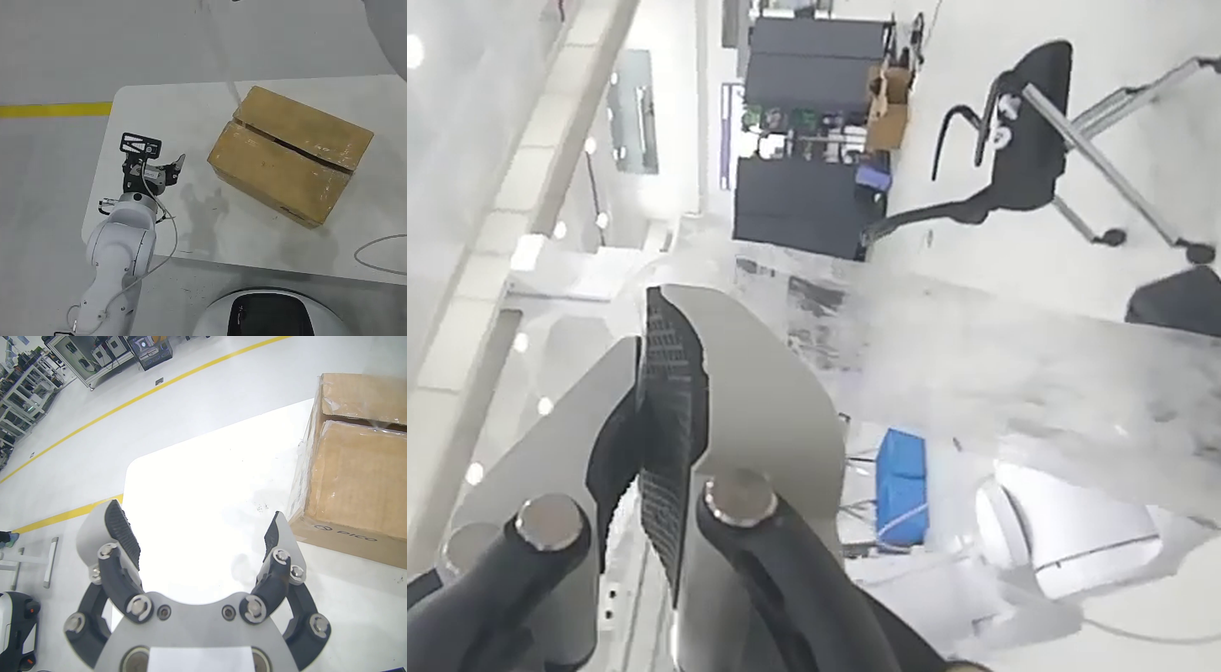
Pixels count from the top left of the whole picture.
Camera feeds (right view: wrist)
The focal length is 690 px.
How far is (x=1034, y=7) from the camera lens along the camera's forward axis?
3221 mm

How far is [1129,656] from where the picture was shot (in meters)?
2.01

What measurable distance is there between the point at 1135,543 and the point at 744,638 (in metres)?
0.37

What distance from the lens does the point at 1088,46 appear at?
2684 mm

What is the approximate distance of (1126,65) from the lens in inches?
95.49

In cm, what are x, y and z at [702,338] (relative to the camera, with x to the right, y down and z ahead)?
(-1.8, 0.1, 10.9)

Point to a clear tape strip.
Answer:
[1193,428]

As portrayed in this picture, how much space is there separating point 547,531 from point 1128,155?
2575mm

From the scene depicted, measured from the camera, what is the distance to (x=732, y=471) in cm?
9.0

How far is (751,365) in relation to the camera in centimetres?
10.7

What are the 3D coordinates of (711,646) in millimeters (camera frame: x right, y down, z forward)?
(-14, 43, 93)

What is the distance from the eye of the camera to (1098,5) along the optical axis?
2.64 metres

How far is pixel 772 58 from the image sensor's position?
618.3 cm
